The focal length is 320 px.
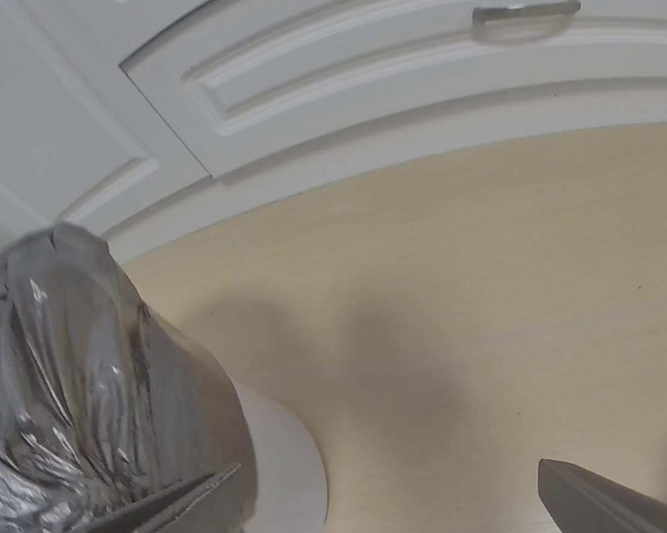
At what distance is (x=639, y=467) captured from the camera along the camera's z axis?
137 mm

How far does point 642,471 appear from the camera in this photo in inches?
5.30

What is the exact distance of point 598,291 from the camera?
0.225 metres

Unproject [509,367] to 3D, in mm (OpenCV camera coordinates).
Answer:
(144, 81, 228)

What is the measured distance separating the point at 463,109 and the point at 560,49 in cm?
12.8

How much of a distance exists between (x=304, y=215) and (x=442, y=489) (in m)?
0.354

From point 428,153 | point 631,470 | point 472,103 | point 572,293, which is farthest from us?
point 428,153

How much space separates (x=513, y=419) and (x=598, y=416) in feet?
0.228

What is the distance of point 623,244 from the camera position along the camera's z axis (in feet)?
0.769

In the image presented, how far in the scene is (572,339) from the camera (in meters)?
0.215

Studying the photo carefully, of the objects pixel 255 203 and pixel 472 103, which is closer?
pixel 472 103

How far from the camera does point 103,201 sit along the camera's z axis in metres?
0.444

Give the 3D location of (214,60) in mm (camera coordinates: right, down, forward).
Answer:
(-126, -210, 296)

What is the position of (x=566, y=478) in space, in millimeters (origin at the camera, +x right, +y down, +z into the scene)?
(63, 57, 60)

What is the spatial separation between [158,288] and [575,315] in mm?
557

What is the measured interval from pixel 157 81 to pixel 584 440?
522 millimetres

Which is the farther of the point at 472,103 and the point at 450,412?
the point at 472,103

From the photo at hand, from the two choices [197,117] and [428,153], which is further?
[428,153]

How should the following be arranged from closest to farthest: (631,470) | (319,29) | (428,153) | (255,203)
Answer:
(631,470), (319,29), (428,153), (255,203)

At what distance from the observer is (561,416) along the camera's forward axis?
188 mm

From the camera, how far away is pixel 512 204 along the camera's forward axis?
312 millimetres

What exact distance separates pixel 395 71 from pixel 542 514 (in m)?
0.419

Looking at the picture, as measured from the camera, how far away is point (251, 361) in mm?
343
